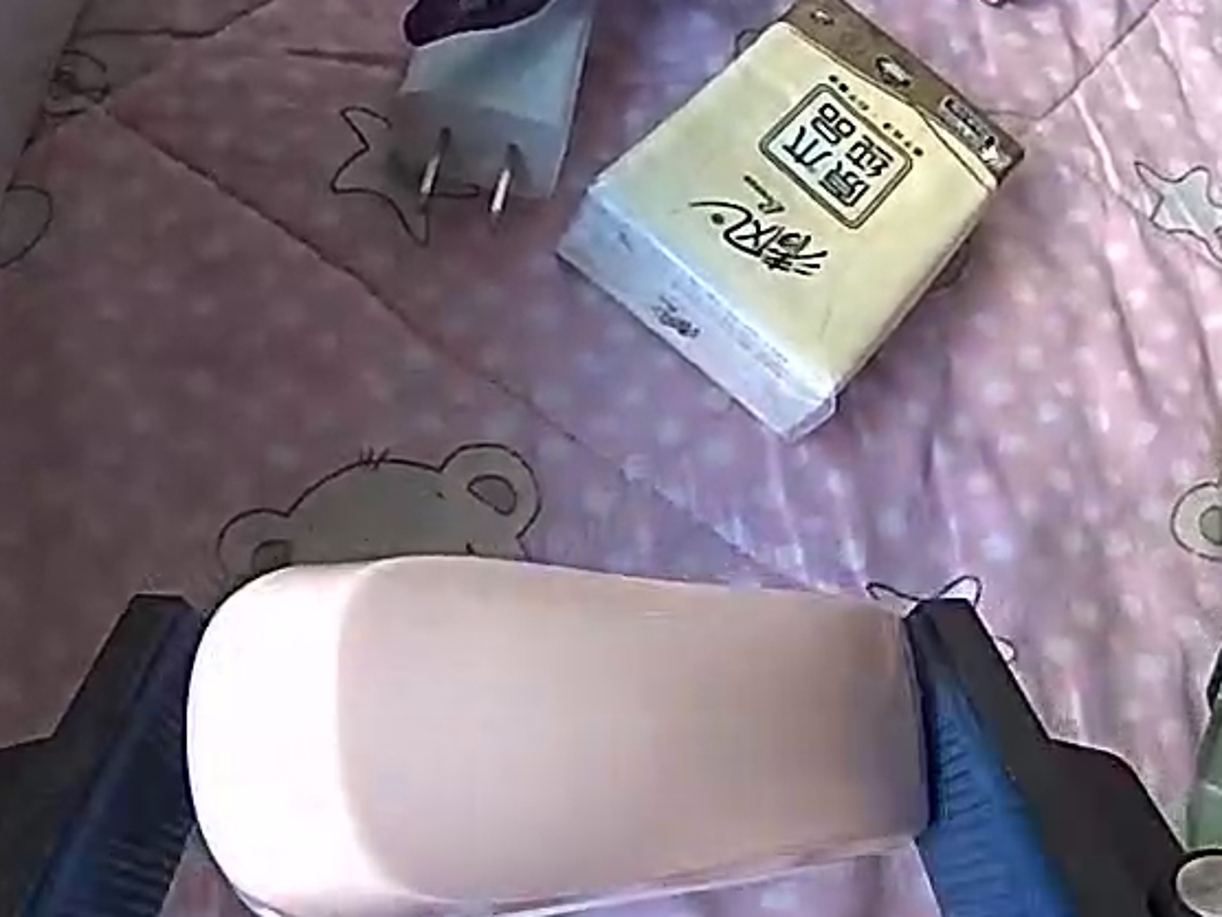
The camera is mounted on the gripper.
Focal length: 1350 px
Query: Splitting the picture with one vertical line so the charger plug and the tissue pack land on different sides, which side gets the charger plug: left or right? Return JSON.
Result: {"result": "left"}
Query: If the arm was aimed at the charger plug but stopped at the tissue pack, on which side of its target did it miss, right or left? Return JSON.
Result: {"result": "right"}
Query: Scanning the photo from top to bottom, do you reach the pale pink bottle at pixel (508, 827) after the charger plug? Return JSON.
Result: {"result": "yes"}
